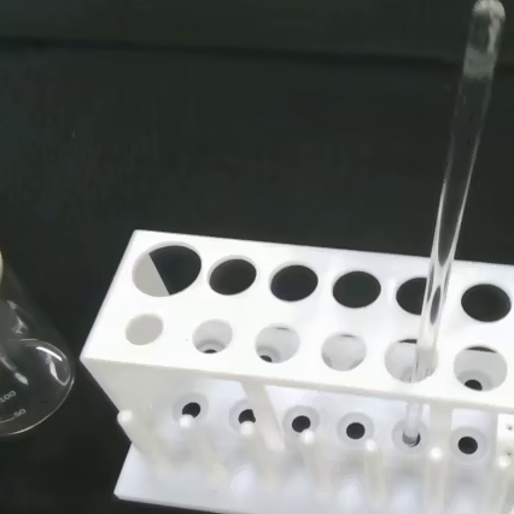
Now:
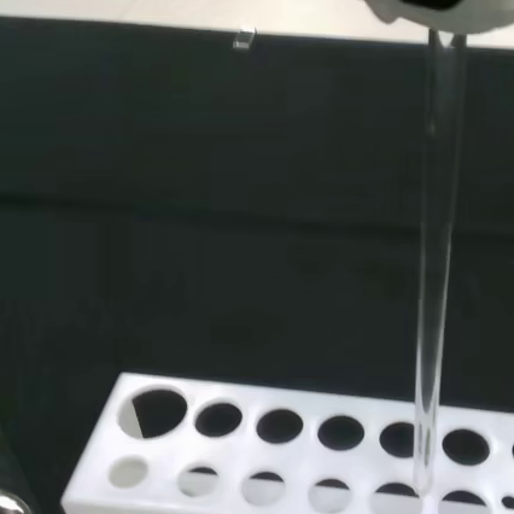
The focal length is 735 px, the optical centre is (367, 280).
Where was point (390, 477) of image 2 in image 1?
[405, 334]
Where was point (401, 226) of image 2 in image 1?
[435, 59]
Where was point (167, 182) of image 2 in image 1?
[183, 18]
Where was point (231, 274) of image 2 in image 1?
[253, 119]
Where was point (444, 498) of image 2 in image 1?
[460, 355]
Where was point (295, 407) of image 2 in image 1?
[310, 263]
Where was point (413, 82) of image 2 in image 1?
out of view
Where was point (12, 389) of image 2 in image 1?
[40, 241]
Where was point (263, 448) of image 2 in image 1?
[277, 305]
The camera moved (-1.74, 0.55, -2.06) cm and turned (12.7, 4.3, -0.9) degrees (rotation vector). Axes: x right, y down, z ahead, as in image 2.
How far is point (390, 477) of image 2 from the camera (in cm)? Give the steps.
In image 1: (405, 334)
Lens distortion: small
Corrected for the turn = (405, 334) rotated by (-12.7, -4.3, 0.9) degrees = (348, 503)
Disparity in x = 348 − 390 = -42 px
Pixels from centre = 348 − 367 = -19 px
Depth = (focal length × move right − pixels from centre × move ahead) / disparity = (735 × (-1.74) − (-19) × (-2.06)) / (-42) = (-1278.9 − 39.14) / (-42) = -1318.04 / (-42) = 31.4 cm
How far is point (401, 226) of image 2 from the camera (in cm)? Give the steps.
In image 1: (435, 59)
Lens distortion: small
Corrected for the turn = (435, 59) rotated by (-12.7, -4.3, 0.9) degrees = (380, 229)
Disparity in x = 380 − 401 = -21 px
Pixels from centre = 380 − 367 = 13 px
Depth = (focal length × move right − pixels from centre × move ahead) / disparity = (735 × (-1.74) − 13 × (-2.06)) / (-21) = (-1278.9 − (-26.78)) / (-21) = -1252.12 / (-21) = 59.6 cm
